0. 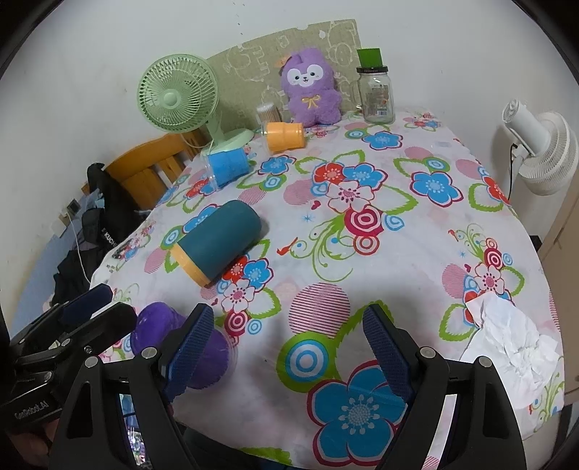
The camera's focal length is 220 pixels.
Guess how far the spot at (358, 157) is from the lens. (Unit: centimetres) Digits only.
35.0
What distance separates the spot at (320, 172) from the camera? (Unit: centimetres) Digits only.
34.9
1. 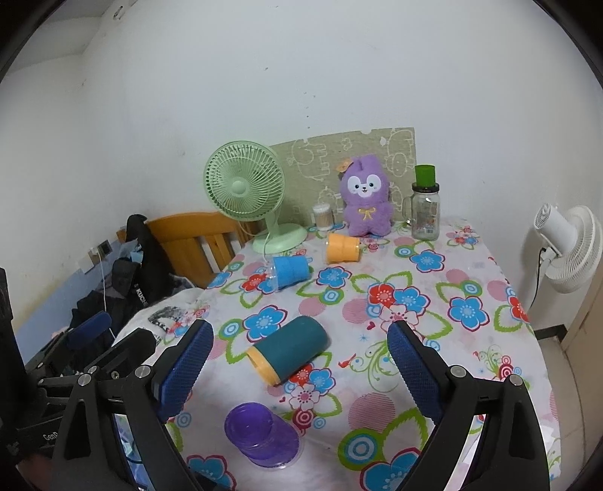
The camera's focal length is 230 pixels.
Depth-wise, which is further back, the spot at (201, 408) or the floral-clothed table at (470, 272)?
floral-clothed table at (470, 272)
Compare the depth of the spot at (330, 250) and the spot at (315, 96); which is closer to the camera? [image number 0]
spot at (330, 250)
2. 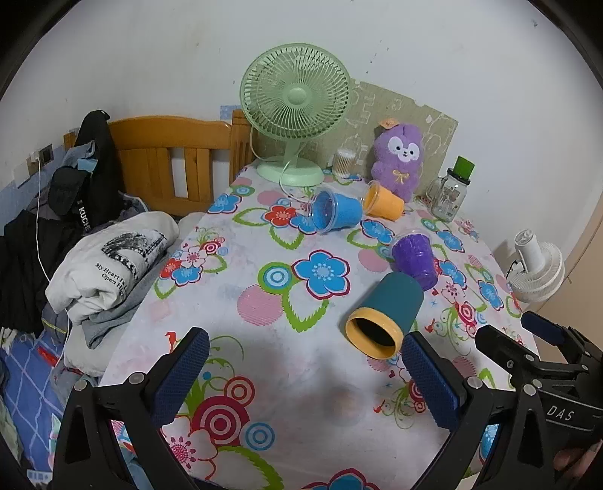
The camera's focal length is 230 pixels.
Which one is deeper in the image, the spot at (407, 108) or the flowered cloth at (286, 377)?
spot at (407, 108)
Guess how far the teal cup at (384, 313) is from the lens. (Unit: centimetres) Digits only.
22.1
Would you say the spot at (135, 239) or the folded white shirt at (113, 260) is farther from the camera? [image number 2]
spot at (135, 239)
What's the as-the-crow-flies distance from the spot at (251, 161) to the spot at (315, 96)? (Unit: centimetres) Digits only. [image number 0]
22.6
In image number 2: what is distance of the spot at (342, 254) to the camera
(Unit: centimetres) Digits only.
36.9
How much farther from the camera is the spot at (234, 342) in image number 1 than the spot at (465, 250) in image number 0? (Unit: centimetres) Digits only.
20.3
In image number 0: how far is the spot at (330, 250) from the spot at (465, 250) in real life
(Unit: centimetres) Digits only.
15.6
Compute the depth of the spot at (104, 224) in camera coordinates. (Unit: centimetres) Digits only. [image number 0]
73.3
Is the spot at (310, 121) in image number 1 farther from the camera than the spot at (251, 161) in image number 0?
Yes
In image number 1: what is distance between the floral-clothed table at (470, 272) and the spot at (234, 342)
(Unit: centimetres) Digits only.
48.9
